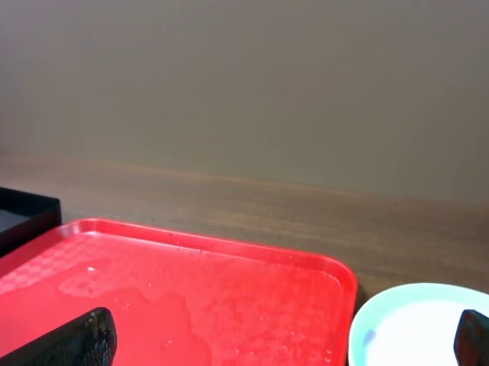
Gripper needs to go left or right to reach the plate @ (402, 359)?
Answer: Confirmed: right.
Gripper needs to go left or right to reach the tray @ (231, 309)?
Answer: Confirmed: left.
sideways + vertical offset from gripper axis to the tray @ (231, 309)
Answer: To line the gripper up with the tray @ (231, 309) in its own frame, it should move 55 mm left and 179 mm down.
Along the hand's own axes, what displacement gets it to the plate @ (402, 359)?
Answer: The gripper should go 97 mm right, 179 mm down and 142 mm forward.
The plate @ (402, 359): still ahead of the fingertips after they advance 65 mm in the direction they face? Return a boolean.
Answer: true
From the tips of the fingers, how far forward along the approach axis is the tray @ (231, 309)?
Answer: That'd be 201 mm.
